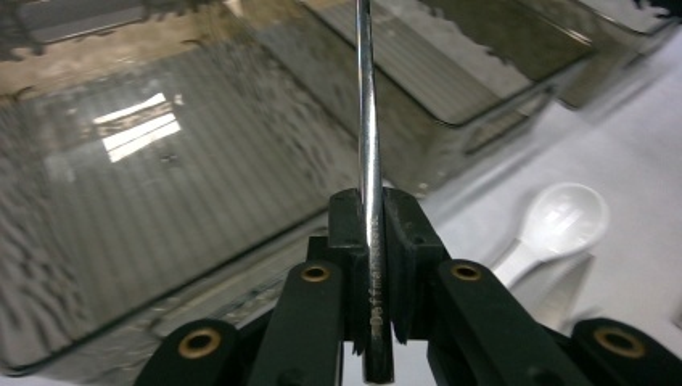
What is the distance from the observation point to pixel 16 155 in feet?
0.751

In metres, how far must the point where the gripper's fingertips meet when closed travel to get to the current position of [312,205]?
0.125

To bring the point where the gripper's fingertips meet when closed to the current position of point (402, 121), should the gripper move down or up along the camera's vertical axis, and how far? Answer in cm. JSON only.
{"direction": "up", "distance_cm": 5.0}

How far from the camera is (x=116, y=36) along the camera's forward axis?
291 millimetres

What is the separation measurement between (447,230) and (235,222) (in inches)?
5.52

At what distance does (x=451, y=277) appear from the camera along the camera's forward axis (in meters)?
0.070

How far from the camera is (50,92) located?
273 mm

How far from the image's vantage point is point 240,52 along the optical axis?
24.7cm

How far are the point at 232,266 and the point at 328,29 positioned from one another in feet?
0.547

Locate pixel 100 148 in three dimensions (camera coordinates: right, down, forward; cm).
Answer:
(-17.1, -3.2, 24.6)

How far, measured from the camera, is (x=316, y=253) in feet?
0.275

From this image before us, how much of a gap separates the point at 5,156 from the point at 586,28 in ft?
1.366

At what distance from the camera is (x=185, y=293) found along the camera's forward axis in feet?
0.399

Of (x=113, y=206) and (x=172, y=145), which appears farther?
(x=172, y=145)

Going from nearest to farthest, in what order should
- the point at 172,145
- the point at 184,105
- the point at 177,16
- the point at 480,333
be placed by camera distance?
the point at 480,333, the point at 172,145, the point at 184,105, the point at 177,16

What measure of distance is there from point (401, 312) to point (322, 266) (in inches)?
0.88

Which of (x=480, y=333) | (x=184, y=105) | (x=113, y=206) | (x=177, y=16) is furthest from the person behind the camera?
(x=177, y=16)

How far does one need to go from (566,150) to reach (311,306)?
0.998 feet

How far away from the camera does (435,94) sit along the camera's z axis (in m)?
0.310

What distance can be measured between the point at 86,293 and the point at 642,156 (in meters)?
0.419

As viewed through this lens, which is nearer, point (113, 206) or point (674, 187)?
point (113, 206)

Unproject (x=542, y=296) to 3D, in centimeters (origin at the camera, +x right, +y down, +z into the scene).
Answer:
(12.6, 6.4, 21.6)

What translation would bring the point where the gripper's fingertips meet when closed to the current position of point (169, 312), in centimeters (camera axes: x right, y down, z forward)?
(-6.9, 3.4, 0.6)

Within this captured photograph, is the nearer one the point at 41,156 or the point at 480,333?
the point at 480,333

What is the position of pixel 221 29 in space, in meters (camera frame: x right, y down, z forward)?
(-0.089, -0.122, 0.258)

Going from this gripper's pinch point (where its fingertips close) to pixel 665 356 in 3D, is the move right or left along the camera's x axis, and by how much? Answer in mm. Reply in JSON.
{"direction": "right", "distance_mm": 39}

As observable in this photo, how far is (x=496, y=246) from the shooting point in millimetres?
233
